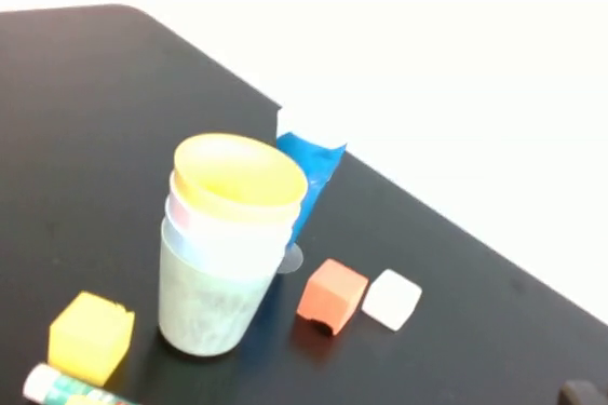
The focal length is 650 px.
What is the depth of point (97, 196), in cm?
50.0
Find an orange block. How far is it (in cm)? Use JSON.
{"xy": [335, 288], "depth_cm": 46.0}
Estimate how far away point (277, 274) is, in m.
0.49
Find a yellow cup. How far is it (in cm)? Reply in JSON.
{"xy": [233, 177], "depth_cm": 38.9}
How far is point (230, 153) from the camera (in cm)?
38.4
